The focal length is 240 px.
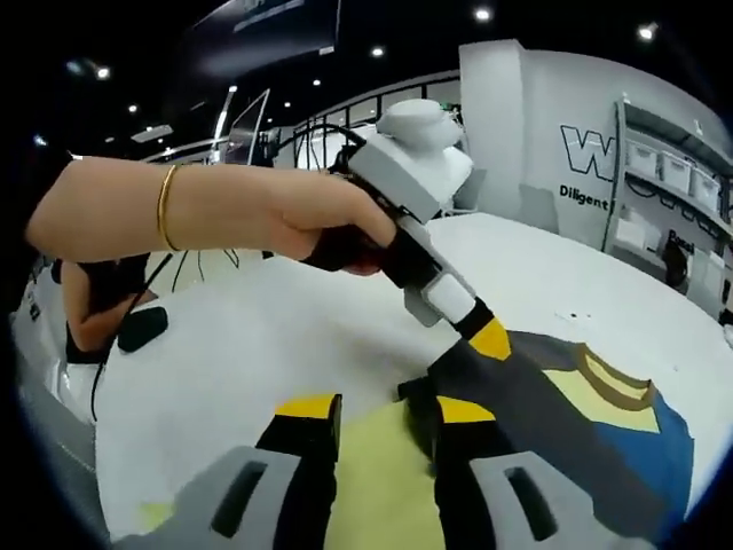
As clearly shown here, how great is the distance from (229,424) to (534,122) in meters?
2.792

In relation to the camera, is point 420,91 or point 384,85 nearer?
point 420,91

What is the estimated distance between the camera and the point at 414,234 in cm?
14.2

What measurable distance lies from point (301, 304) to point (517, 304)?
0.955 ft

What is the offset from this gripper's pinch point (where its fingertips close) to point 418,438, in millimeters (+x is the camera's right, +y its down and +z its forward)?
(15, 48, 14)

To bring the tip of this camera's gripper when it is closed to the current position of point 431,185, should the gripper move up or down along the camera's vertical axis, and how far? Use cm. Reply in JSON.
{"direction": "up", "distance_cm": 11.7}

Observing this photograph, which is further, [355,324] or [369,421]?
[355,324]

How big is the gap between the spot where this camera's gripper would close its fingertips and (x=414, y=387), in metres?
0.051

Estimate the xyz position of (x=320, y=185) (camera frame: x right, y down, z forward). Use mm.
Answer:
(-34, -57, 124)

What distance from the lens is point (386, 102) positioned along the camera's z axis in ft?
10.781

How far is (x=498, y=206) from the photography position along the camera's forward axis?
1676 millimetres

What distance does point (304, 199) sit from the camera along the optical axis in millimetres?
123

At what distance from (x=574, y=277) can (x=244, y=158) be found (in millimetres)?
727

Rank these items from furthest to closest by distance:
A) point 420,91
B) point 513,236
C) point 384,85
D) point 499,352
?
point 384,85 > point 420,91 > point 513,236 > point 499,352

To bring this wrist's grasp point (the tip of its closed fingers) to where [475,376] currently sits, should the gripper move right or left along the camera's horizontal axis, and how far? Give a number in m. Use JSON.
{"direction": "right", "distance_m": 0.070}

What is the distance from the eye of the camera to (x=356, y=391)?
182 millimetres

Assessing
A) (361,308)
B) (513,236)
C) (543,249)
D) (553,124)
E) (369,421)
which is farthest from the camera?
(553,124)

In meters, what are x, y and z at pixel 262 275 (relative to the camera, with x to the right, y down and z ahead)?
(-0.199, -0.020, 0.375)

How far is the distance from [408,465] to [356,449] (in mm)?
36

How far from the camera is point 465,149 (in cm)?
202.3

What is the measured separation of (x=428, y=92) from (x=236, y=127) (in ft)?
11.441

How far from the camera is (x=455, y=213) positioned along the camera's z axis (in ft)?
5.569

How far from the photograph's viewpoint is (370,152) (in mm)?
130

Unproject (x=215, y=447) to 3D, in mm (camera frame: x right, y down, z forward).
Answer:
(-122, 119, 118)

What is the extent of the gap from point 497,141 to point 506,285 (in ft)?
7.203

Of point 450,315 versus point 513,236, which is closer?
point 450,315

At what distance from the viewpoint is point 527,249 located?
52.1cm
